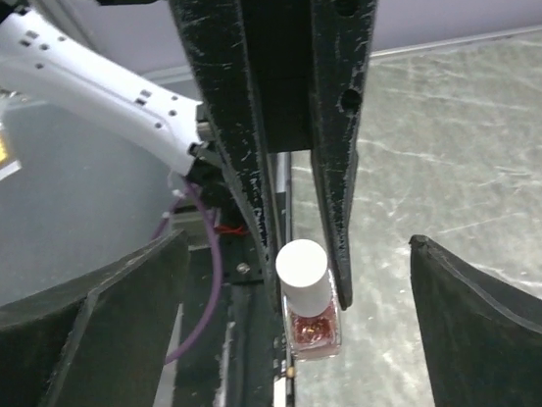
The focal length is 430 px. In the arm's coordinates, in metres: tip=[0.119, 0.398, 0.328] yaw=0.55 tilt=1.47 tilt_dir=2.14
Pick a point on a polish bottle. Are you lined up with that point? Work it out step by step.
Polish bottle: pixel (307, 279)
Spot straight below the gripper: (368, 390)
Offset right in the image ≈ 0.006 m (as if seen from straight overhead; perspective puts the point's pixel left of the landing spot)
Offset up in the image ≈ -0.019 m (as if seen from straight overhead; perspective puts the point's pixel above the landing spot)
Image right, in the arm's axes = (cos(yaw), sin(yaw)) = (cos(0.55), sin(0.55)) = (0.853, 0.523)
Image up, in the arm's axes = (-sin(yaw), cos(yaw)) = (-0.523, 0.853)
Move = offset right · image right + offset up · image up = 0.006 · (0.853, 0.523) + (-0.019) · (-0.523, 0.853) = (0.015, -0.013) m
Goal = tip + move = (0.119, 0.398) + (0.015, -0.013) = (0.134, 0.385) m
Distance to move = √(0.015² + (-0.013)²) = 0.01985 m
Lined up (within 0.02 m)? 0.01985 < 0.02, so yes
